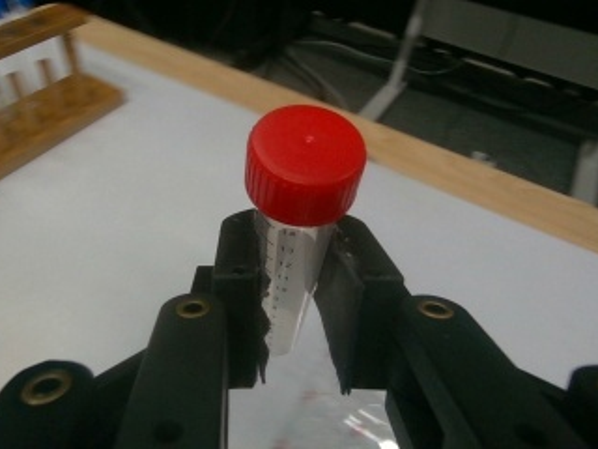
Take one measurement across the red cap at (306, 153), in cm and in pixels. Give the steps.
Real span ≈ 1.9 cm
Endpoints: (294, 225), (314, 107)
Span in pixels = √((314 - 294)² + (225 - 107)²) = 120 px
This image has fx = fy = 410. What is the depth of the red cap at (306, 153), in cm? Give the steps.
Distance from the camera = focal length · real span / span in pixels = 410 · 1.9 / 120 = 6.5 cm
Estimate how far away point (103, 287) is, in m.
0.286
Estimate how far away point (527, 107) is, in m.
1.682
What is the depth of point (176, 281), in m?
0.293
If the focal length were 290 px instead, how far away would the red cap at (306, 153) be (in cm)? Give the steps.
Distance from the camera = focal length · real span / span in pixels = 290 · 1.9 / 120 = 4.6 cm
